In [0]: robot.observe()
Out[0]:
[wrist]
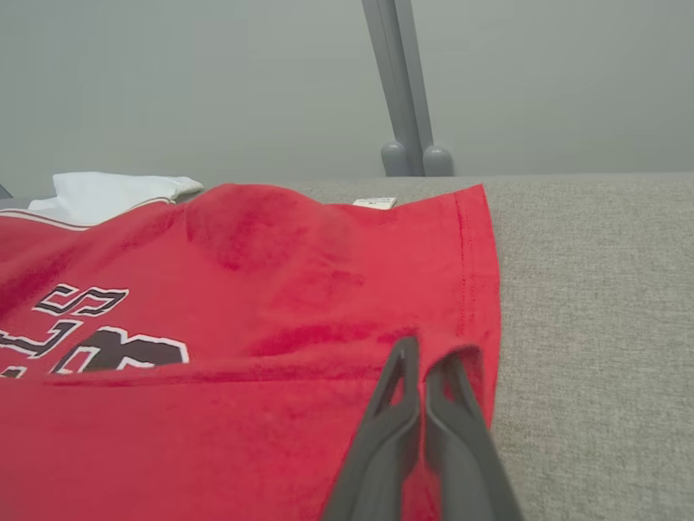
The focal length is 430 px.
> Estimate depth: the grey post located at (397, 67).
548 millimetres
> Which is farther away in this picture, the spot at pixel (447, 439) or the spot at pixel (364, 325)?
the spot at pixel (364, 325)
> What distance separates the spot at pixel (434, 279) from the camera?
196 millimetres
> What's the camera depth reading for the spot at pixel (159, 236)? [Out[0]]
299 millimetres
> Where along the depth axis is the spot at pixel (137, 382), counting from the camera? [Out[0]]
191 millimetres
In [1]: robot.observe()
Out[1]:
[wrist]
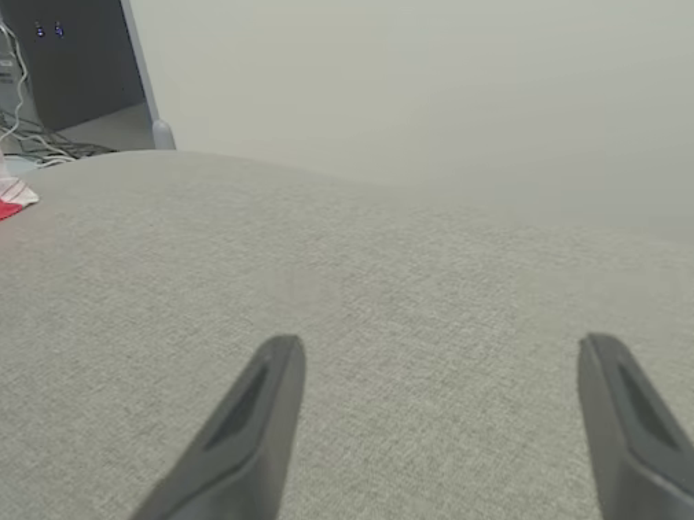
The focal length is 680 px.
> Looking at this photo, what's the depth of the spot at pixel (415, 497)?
180 millimetres
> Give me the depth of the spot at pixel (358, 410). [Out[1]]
217 millimetres
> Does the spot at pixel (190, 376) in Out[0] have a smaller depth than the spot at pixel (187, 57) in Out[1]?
yep
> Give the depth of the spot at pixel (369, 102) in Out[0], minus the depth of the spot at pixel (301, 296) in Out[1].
297 millimetres
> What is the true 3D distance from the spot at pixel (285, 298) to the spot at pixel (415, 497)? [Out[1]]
130 millimetres
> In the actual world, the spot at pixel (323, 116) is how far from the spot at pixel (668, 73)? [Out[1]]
445 millimetres
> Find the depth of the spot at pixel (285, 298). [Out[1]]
293 millimetres
